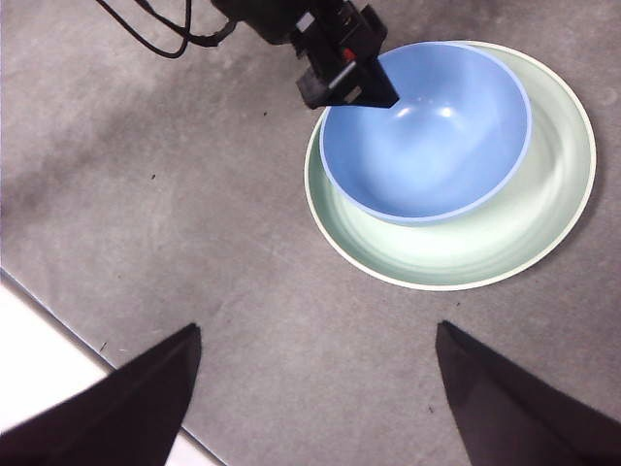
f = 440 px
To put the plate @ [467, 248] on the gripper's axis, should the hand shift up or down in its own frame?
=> Down.
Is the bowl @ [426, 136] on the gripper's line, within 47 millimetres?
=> No.
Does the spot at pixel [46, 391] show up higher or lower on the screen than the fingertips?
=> Lower.
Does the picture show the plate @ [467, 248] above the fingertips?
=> Yes.
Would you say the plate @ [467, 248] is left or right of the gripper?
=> Right.
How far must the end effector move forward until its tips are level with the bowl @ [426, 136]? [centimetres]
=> 25 centimetres.
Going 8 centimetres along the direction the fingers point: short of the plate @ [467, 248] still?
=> Yes.
